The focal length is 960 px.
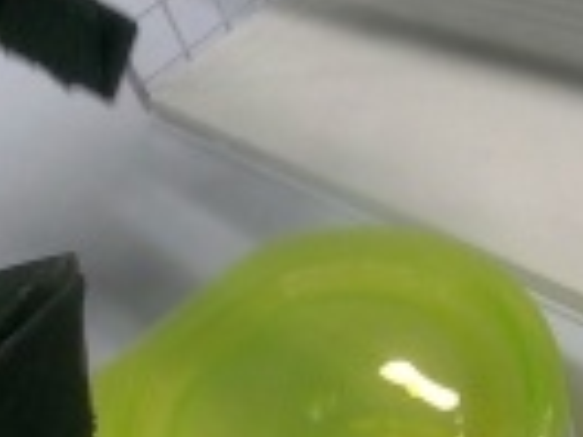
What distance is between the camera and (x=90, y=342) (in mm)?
339

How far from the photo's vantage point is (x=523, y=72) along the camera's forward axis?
0.35 m

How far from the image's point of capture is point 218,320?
0.23 m

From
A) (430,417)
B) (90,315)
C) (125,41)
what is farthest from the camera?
(90,315)

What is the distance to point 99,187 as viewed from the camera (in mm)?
408

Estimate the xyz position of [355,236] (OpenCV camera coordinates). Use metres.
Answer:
(0.016, 0.005, 0.240)

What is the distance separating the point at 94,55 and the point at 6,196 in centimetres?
17.7

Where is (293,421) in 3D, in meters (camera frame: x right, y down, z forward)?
(0.001, 0.045, 0.211)

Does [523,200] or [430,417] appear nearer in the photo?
[430,417]

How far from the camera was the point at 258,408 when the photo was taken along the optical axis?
21.6 centimetres

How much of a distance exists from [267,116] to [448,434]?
0.21 m

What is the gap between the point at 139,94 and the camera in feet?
1.40

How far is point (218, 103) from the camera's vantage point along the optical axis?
40.2 centimetres

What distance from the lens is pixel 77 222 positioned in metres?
0.40

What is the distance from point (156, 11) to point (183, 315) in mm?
309

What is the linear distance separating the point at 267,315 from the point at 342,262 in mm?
23

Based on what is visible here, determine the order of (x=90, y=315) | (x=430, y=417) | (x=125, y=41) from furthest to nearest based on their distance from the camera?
(x=90, y=315), (x=125, y=41), (x=430, y=417)

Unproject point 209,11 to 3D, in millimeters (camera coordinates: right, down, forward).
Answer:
(-40, -104, 493)

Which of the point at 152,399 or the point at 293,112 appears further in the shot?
the point at 293,112

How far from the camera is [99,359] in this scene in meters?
0.33

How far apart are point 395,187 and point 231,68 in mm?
123

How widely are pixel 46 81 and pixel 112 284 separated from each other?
17.4 cm
